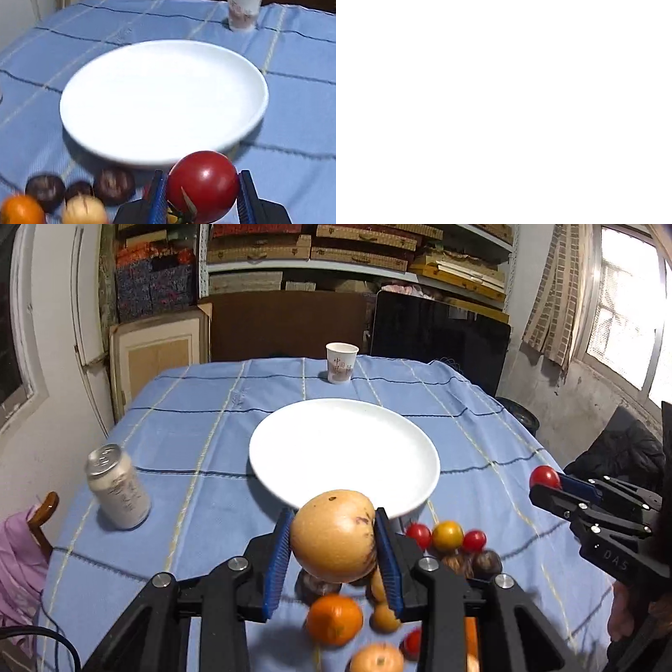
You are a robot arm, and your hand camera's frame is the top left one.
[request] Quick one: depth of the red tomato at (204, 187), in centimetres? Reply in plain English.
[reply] Looking through the camera, the red tomato at (204, 187) is about 10.8 cm away.
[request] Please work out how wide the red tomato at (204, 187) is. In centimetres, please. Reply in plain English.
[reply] The estimated width of the red tomato at (204, 187) is 3.0 cm.
